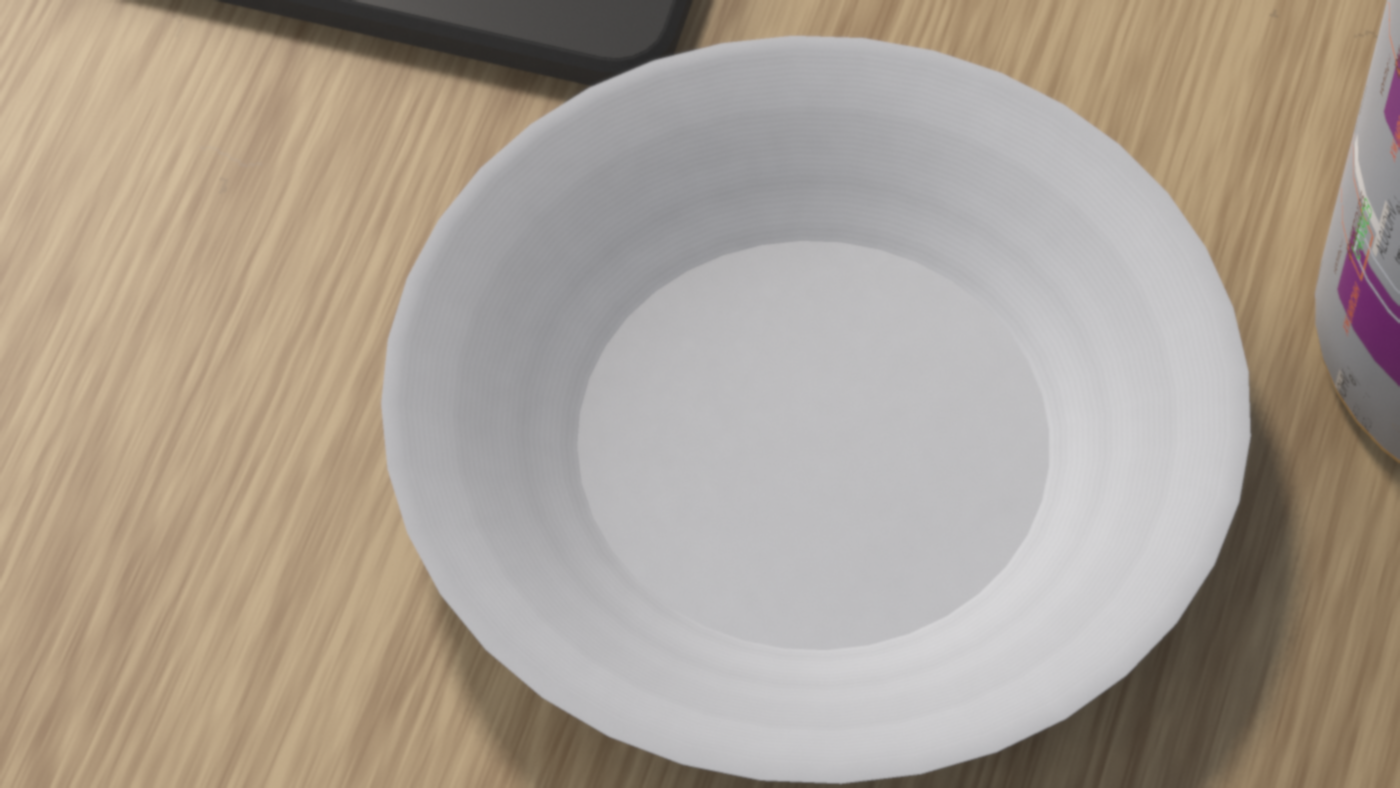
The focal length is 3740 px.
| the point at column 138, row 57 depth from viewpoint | 66.4 centimetres |
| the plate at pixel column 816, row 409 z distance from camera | 62.2 centimetres |
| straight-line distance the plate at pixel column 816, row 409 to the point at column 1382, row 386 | 9.3 centimetres |
